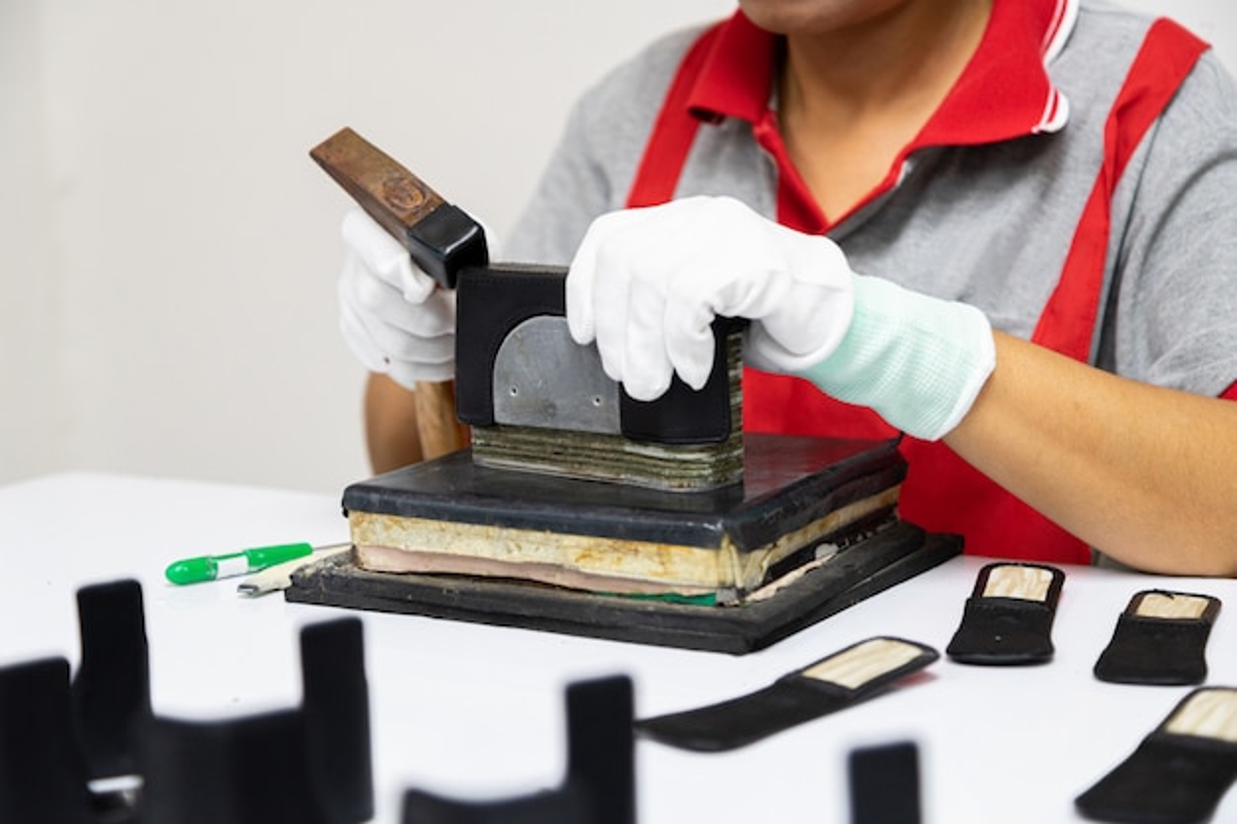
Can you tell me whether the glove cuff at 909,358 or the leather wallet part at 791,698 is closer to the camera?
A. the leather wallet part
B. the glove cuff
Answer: A
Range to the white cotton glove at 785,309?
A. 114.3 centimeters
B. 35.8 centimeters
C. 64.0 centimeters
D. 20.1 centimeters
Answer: A
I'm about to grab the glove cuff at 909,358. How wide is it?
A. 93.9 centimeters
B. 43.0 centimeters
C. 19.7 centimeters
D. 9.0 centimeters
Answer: D
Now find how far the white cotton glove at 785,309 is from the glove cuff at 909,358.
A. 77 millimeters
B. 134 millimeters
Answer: A
